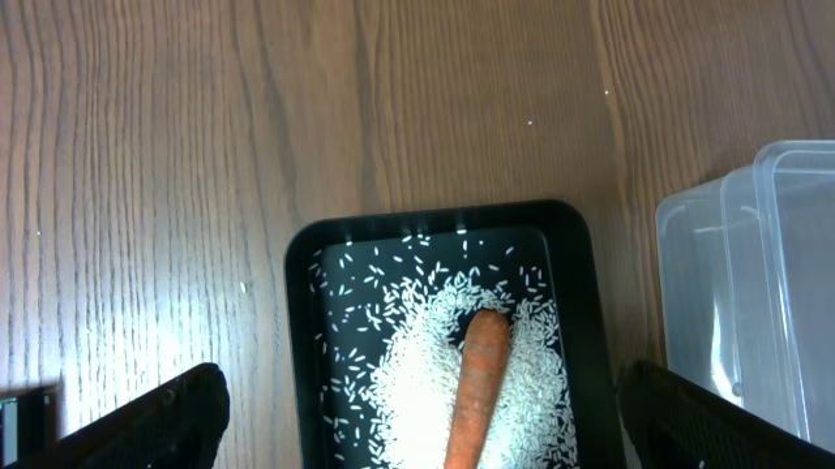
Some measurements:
Vertical direction of the dark serving tray near (540, 227) from the carrot near (488, 331) in the frame: up
As seen in the photo, from the carrot near (488, 331) the gripper is off to the left.
In image coordinates, the gripper lies on the following side of the dark serving tray near (540, 227): left.
